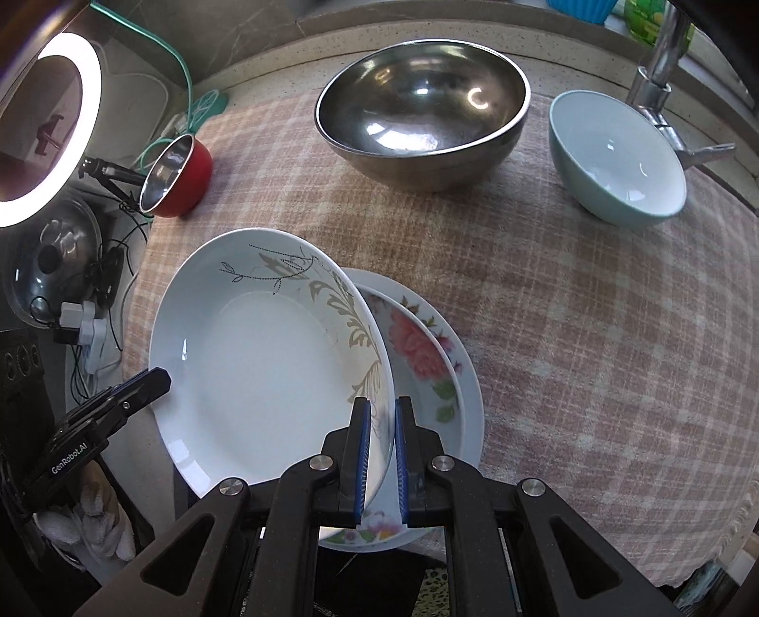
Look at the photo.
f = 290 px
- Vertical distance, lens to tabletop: 19.5 centimetres
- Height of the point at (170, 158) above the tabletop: 4.3 centimetres
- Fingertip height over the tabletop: 6.8 centimetres
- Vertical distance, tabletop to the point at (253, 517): 14.1 centimetres
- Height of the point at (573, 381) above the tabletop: 0.0 centimetres
